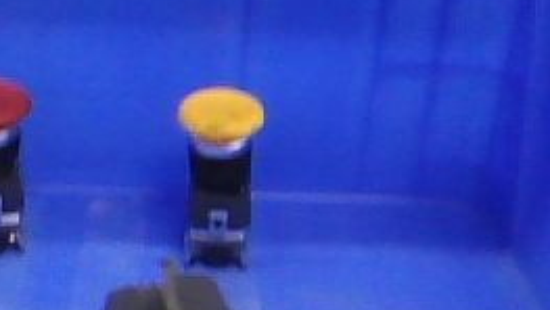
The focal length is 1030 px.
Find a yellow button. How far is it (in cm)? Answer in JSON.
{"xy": [222, 116], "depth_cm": 45.8}
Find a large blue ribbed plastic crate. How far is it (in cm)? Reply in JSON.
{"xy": [530, 283], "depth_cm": 47.1}
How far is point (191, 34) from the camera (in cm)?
49.7
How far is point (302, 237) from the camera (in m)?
0.507
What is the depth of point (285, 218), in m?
0.520
